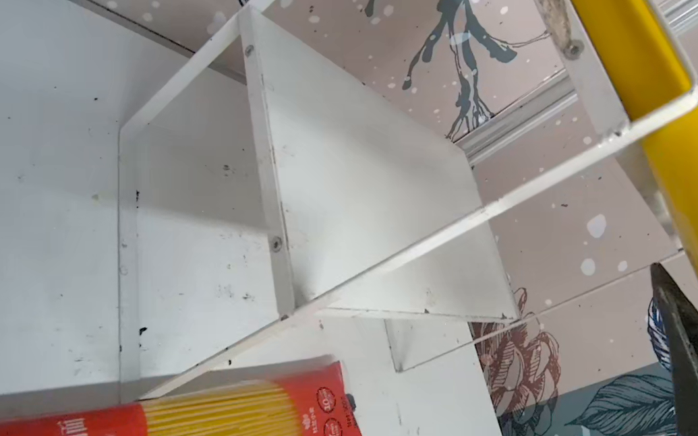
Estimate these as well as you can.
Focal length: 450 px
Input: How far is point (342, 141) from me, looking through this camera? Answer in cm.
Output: about 33.6 cm
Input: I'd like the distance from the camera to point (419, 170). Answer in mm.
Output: about 410 mm
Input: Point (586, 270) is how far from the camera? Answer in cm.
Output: about 64.2 cm
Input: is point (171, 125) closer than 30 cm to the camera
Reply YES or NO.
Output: NO
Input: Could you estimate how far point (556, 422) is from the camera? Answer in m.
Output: about 0.644 m
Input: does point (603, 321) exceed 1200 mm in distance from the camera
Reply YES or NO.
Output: NO
